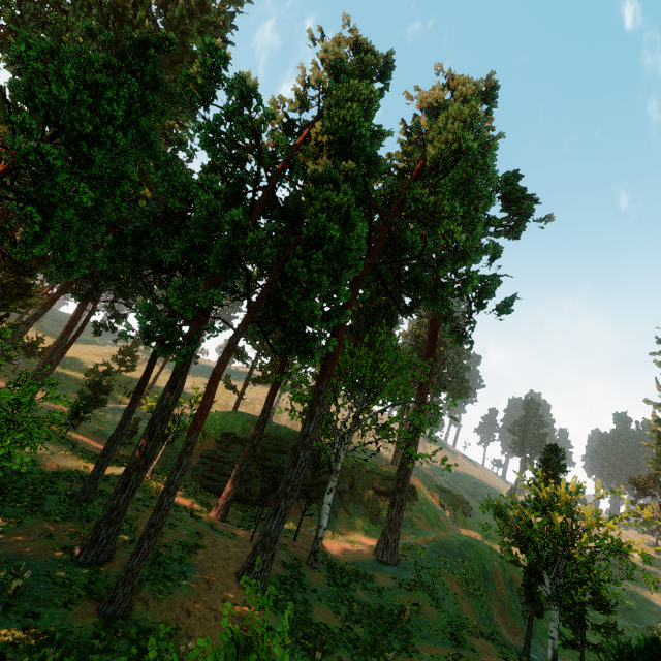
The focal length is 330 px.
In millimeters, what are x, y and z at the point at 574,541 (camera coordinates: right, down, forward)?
(12483, 10794, 16891)

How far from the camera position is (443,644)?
59.5 ft

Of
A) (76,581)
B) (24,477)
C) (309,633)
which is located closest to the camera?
(76,581)

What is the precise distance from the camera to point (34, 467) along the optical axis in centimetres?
2116

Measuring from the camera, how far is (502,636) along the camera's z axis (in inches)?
1034

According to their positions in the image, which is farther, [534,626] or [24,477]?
[534,626]

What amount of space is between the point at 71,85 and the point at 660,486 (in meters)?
87.7

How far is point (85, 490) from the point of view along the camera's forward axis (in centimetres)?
1758

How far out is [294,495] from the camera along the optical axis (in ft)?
56.7

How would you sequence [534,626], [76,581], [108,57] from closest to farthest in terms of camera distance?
1. [76,581]
2. [108,57]
3. [534,626]

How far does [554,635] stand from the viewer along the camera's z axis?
53.0 feet

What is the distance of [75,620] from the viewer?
33.2 feet

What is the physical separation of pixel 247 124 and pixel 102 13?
34366 millimetres

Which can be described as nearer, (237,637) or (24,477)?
(237,637)

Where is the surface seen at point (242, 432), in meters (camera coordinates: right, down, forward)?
(-10.09, 11.62, 37.75)

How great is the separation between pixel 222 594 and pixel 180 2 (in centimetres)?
6002

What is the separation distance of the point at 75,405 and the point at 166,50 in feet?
77.8

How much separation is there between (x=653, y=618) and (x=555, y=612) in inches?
1489

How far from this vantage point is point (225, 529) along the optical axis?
22312 millimetres

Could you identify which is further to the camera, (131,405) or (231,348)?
(131,405)

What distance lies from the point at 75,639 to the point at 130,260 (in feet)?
59.1

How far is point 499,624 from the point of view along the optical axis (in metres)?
28.1

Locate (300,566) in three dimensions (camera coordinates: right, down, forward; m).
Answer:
(-1.87, 14.52, 20.33)
